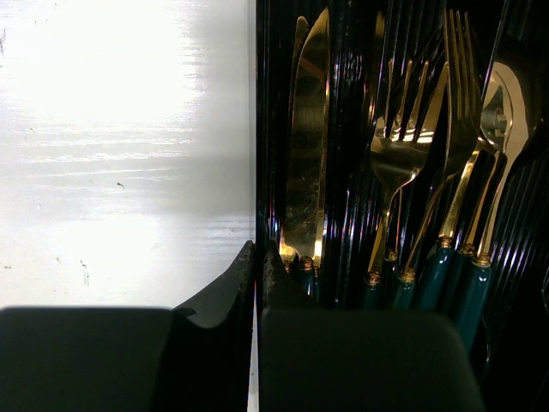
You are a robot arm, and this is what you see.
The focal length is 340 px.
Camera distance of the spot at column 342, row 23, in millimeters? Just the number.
140
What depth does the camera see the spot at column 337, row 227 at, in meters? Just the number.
0.167
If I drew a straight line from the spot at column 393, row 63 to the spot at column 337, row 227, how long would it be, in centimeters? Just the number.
7.7
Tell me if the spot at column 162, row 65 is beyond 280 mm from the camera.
no
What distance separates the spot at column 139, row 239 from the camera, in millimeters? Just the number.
171
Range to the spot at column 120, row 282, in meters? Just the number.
0.178
